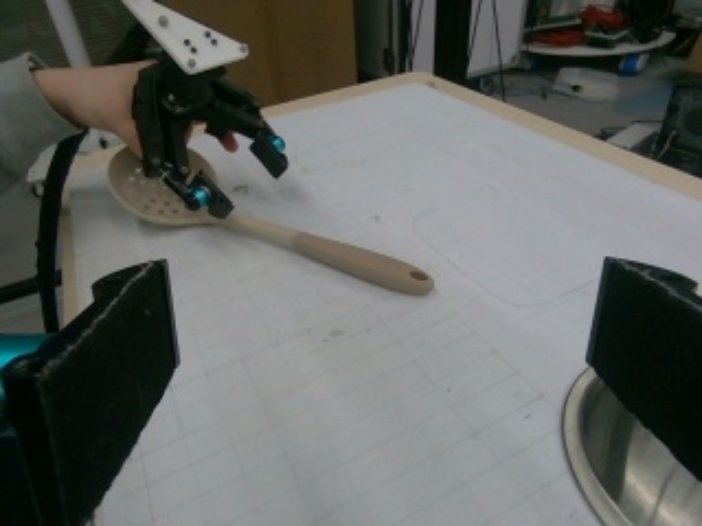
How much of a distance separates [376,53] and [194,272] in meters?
2.246

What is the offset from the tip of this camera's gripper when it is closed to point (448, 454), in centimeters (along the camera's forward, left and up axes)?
(13.8, -4.7, -9.4)

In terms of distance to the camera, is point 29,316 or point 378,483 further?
point 29,316

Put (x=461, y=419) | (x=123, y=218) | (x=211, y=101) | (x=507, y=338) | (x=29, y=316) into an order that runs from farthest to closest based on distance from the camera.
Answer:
1. (x=29, y=316)
2. (x=123, y=218)
3. (x=211, y=101)
4. (x=507, y=338)
5. (x=461, y=419)

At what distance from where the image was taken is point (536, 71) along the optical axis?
300.2 centimetres

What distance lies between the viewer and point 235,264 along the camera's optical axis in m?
0.393

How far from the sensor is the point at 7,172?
0.380 m

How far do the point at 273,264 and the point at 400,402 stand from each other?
166 millimetres

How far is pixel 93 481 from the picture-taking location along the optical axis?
6.5cm

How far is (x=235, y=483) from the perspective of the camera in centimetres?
24.4

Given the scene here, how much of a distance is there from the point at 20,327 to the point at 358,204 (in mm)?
1382

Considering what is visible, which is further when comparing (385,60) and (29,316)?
(385,60)

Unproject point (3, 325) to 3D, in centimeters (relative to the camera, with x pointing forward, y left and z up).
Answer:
(139.1, 105.2, -19.0)

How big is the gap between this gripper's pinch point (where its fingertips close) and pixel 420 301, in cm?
23.6

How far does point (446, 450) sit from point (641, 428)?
4.06 inches

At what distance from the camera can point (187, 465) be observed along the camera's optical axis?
253 mm

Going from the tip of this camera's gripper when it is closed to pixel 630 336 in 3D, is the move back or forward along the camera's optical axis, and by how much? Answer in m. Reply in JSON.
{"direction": "back", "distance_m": 0.026}

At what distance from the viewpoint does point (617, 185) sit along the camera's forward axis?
0.451 metres

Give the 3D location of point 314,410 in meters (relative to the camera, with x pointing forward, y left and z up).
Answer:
(0.276, 0.021, -0.086)

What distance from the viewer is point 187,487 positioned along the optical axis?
0.244m

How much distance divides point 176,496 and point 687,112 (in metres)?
1.819

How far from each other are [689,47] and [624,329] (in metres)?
3.728

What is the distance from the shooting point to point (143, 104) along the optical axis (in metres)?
0.361

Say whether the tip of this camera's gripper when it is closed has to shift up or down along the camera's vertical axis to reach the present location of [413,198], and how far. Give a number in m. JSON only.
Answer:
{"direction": "up", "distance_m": 0.068}

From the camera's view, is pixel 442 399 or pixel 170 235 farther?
pixel 170 235

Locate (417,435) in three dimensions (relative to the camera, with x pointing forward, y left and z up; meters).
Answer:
(0.260, -0.036, -0.094)

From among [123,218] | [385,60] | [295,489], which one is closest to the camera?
[295,489]
